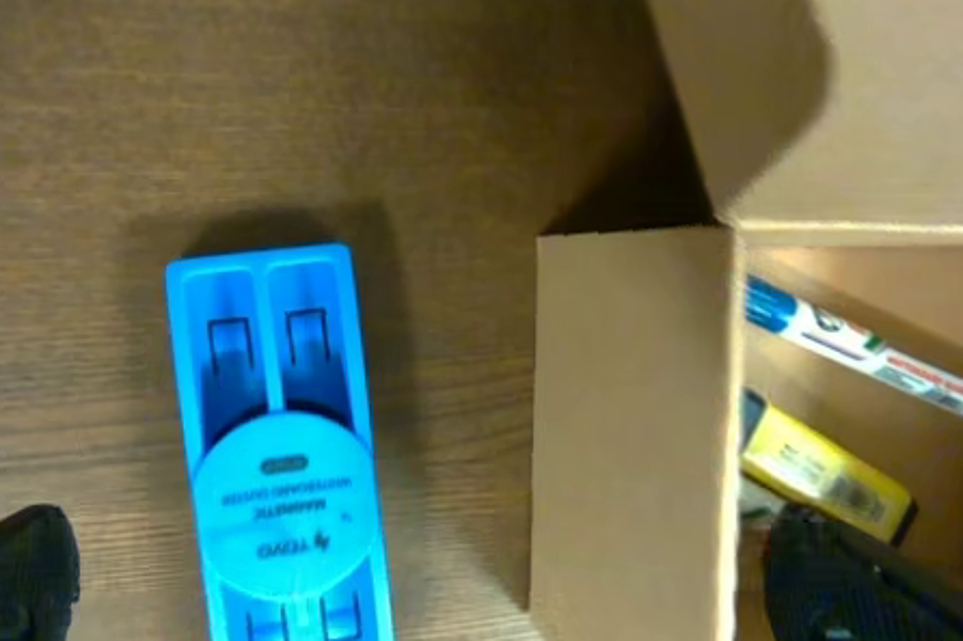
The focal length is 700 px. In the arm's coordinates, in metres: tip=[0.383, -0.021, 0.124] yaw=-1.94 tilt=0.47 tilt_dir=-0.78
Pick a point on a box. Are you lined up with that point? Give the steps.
Box: pixel (888, 31)
Where the gripper would land: (348, 396)
Error right in the picture ≈ 0.127 m
Error up in the picture ≈ 0.098 m
Picture right, in the arm's axes = (cos(yaw), sin(yaw)) = (cos(-1.94), sin(-1.94)) = (-0.361, -0.933)
Picture up, in the arm's axes = (-sin(yaw), cos(yaw)) = (0.933, -0.361)
Move = error right * picture right + error up * picture up = 0.127 * (-0.361, -0.933) + 0.098 * (0.933, -0.361) = (0.046, -0.154) m
New position = tip + move = (0.383, -0.021) + (0.046, -0.154) = (0.429, -0.175) m
Distance to move = sqrt(0.046^2 + (-0.154)^2) = 0.161 m
Lined up (within 0.02 m)? 0.161 >= 0.02, so no
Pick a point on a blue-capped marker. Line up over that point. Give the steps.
Blue-capped marker: pixel (782, 314)
Where the gripper would land: (348, 396)
Error right in the picture ≈ 0.151 m
Error up in the picture ≈ 0.023 m
Picture right, in the arm's axes = (cos(yaw), sin(yaw)) = (cos(-1.94), sin(-1.94)) = (-0.361, -0.933)
Picture up, in the arm's axes = (-sin(yaw), cos(yaw)) = (0.933, -0.361)
Move = error right * picture right + error up * picture up = 0.151 * (-0.361, -0.933) + 0.023 * (0.933, -0.361) = (-0.033, -0.149) m
New position = tip + move = (0.383, -0.021) + (-0.033, -0.149) = (0.350, -0.170) m
Distance to move = sqrt((-0.033)^2 + (-0.149)^2) = 0.153 m
Lined up before moving (within 0.02 m)? 0.153 >= 0.02, so no
